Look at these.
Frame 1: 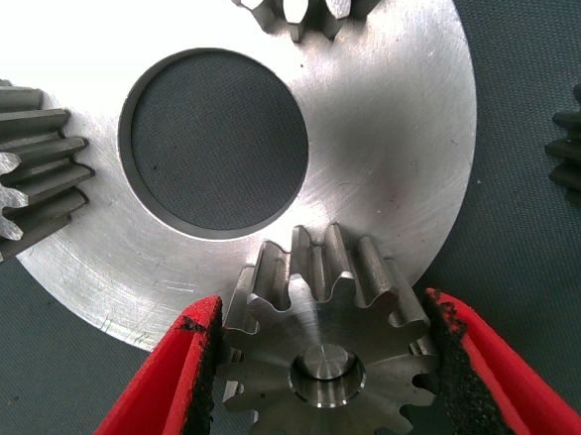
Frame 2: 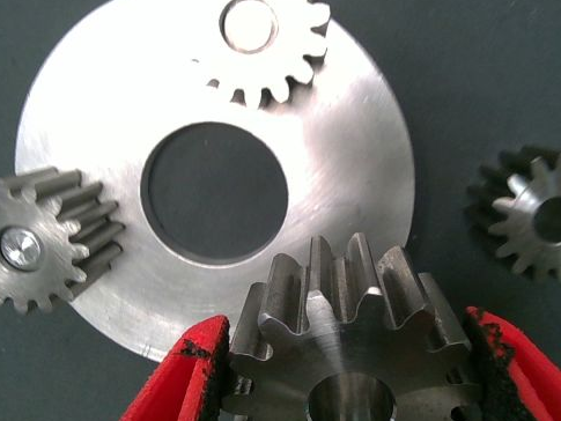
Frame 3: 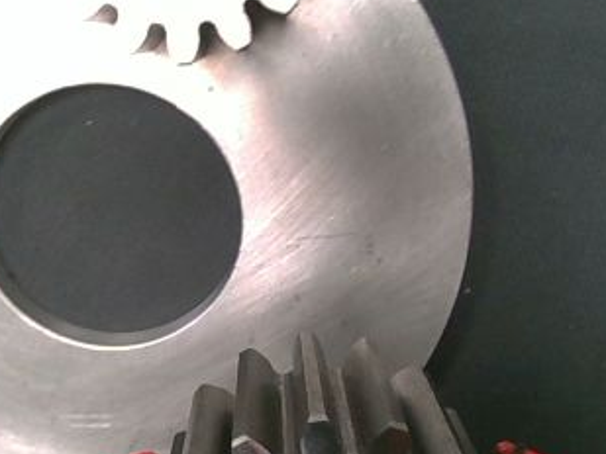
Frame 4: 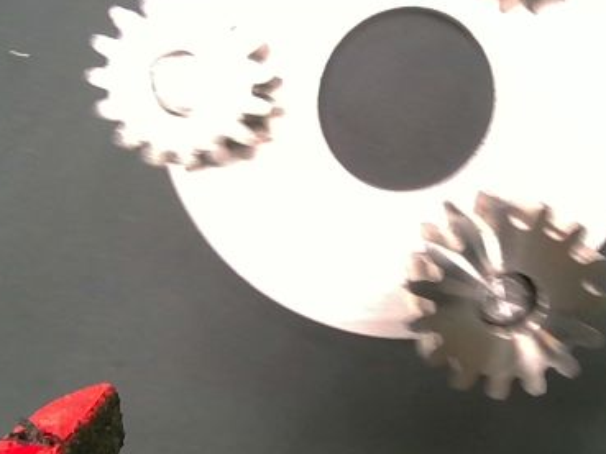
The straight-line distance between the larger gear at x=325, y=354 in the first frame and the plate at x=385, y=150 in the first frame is 5.3 cm.
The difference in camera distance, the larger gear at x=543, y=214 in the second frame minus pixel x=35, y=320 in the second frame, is -3.8 cm.
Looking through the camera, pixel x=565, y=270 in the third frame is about 15.4 cm away.
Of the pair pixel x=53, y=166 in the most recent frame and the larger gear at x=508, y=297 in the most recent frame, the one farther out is pixel x=53, y=166 in the most recent frame.
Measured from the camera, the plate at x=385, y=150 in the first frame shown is 9.9 cm away.
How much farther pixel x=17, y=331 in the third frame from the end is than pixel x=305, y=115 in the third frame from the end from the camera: 3.0 cm.
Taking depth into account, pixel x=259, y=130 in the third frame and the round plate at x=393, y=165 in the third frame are 2.5 cm apart.
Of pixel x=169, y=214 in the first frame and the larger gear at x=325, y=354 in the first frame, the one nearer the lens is the larger gear at x=325, y=354 in the first frame.
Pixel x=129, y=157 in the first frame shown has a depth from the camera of 10.3 cm.
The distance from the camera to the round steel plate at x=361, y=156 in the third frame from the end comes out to 14.7 cm.
